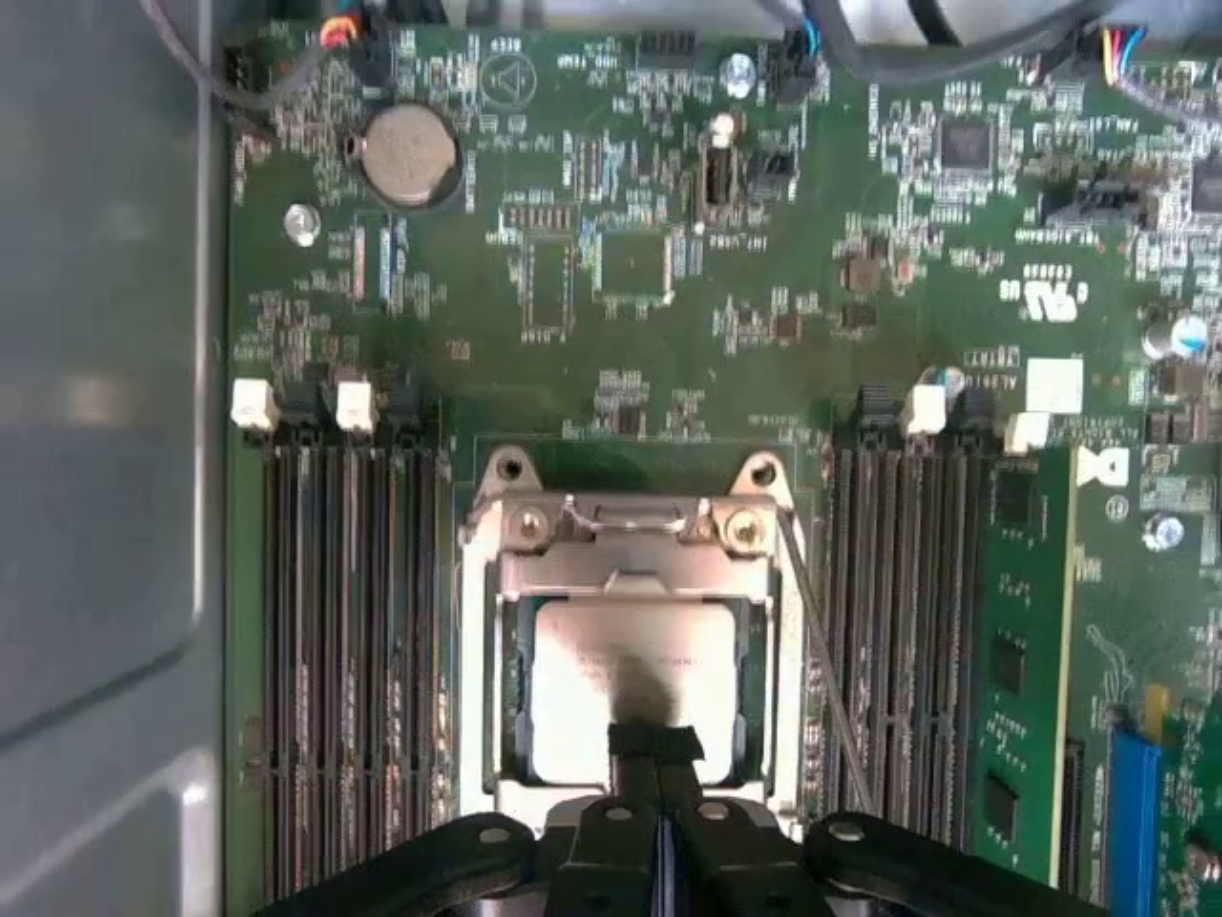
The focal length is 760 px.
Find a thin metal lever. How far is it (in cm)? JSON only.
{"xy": [825, 663], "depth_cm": 17.2}
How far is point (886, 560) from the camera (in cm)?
17.0
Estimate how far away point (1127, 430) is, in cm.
17.4
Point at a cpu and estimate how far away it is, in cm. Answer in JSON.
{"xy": [631, 688], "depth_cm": 16.5}
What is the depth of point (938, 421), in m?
0.154
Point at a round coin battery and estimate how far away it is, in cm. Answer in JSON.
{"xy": [411, 151], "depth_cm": 16.2}
